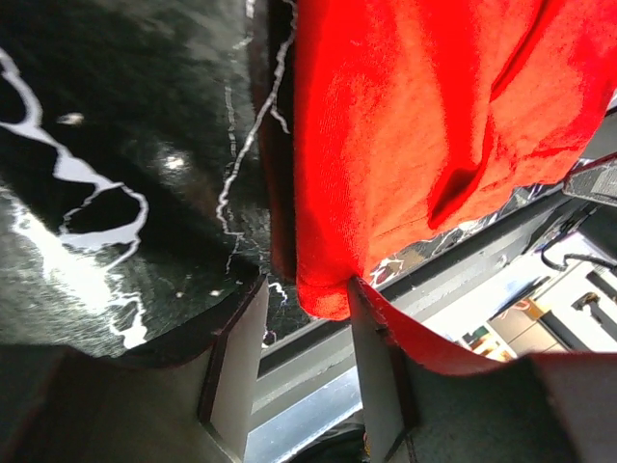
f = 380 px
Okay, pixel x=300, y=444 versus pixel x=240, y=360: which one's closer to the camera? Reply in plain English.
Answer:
Checking pixel x=300, y=444 against pixel x=240, y=360, the one with less depth is pixel x=240, y=360.
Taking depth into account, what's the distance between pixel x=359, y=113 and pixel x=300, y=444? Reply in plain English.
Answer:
The Euclidean distance from pixel x=359, y=113 to pixel x=300, y=444 measures 25.2 in.
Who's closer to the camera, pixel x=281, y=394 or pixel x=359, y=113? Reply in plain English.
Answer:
Of pixel x=281, y=394 and pixel x=359, y=113, the lower depth value goes to pixel x=359, y=113.
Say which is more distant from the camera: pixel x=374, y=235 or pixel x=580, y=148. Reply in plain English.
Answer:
As for pixel x=374, y=235 and pixel x=580, y=148, the farther away is pixel x=580, y=148.
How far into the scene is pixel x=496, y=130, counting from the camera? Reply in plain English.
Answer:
From the viewpoint of this photo, pixel x=496, y=130 is 6.1 in away.
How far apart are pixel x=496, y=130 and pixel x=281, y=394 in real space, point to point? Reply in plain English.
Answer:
The Euclidean distance from pixel x=496, y=130 to pixel x=281, y=394 measures 9.6 in.
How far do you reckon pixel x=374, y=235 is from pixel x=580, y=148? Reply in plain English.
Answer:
From pixel x=374, y=235 to pixel x=580, y=148 it is 5.7 in.
